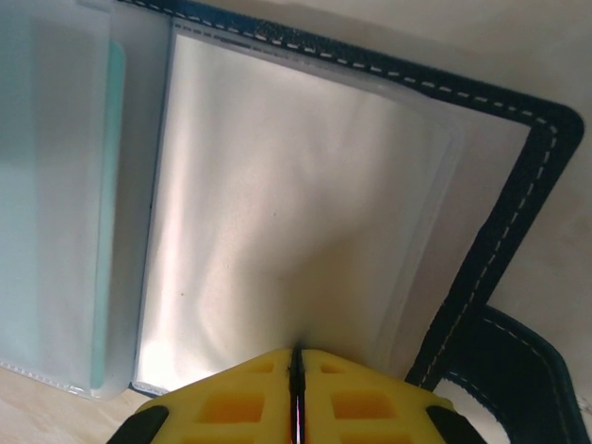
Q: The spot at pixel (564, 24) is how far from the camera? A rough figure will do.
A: Around 61 millimeters.
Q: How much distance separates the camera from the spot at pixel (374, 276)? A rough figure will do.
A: Roughly 82 millimeters from the viewpoint.
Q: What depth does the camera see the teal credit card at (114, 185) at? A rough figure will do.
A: 79 millimeters from the camera.
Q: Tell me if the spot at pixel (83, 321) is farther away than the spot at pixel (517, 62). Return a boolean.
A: True
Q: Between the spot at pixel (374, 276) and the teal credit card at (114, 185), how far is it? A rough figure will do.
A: roughly 60 millimeters
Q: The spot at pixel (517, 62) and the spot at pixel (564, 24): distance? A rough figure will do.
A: About 8 millimeters apart.
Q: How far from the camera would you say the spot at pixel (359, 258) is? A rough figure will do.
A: About 82 millimeters.
